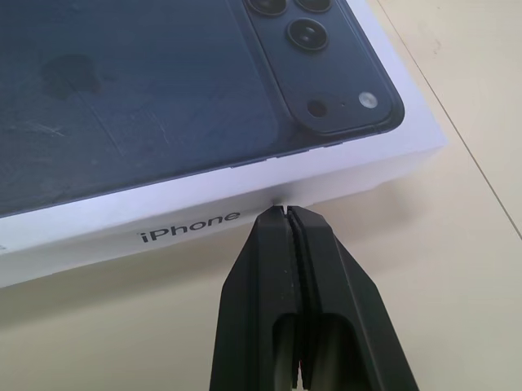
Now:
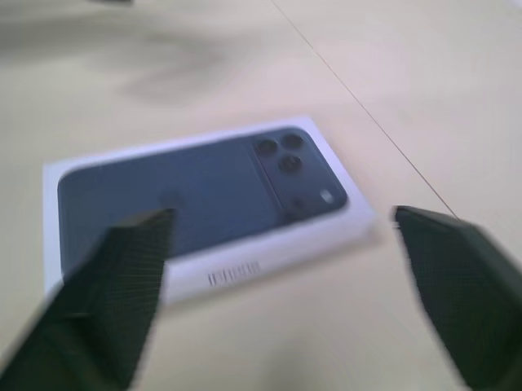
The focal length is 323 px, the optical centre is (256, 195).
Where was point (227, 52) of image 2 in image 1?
out of view
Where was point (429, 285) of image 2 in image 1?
on the gripper
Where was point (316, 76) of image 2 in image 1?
out of view
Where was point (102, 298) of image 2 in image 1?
on the gripper
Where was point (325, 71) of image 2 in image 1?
out of view
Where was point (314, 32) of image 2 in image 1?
out of view
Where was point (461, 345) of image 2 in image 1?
on the gripper
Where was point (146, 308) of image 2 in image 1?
on the gripper
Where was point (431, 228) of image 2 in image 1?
on the gripper
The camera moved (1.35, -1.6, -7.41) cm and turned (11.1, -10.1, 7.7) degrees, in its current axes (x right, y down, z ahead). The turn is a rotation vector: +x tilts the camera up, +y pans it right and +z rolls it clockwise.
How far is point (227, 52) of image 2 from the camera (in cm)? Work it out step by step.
In image 1: out of view, so can't triangulate
Depth: about 31.6 cm
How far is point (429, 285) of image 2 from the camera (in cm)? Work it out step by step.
In image 1: it moves with the camera, so can't triangulate
Depth: about 8.2 cm
